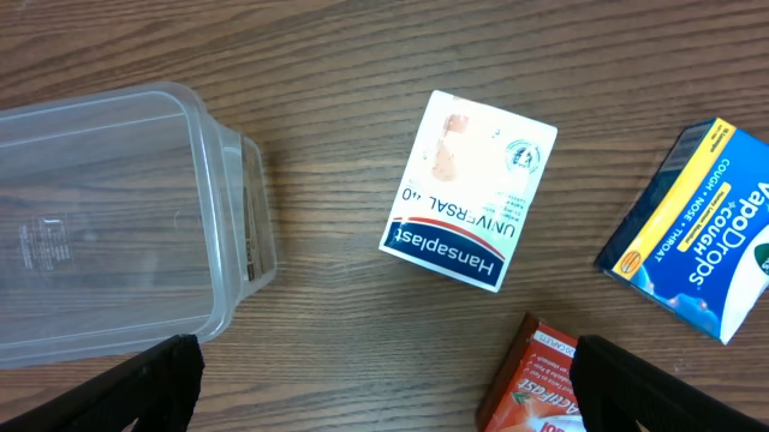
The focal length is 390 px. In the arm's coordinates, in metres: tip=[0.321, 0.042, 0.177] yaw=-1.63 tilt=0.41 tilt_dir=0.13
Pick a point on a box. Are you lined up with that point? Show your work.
Box: at (482, 148)
Where the gripper would land: (401, 262)
Error right in the picture ≈ 0.050 m
Error up in the picture ≈ 0.071 m
Picture right, in the arm's axes = (cos(yaw), sin(yaw)) = (cos(-1.63), sin(-1.63)) = (-0.059, -0.998)
Picture up, in the arm's axes = (-sin(yaw), cos(yaw)) = (0.998, -0.059)
Move = error right × picture right + error up × picture up = 0.050 × (-0.059, -0.998) + 0.071 × (0.998, -0.059) = (0.068, -0.054) m
Goal = tip + move = (0.321, 0.042) + (0.068, -0.054) = (0.389, -0.012) m
Distance to move = √(0.068² + (-0.054)²) = 0.087 m
Lined up (within 0.02 m)? 0.087 ≥ 0.02, so no
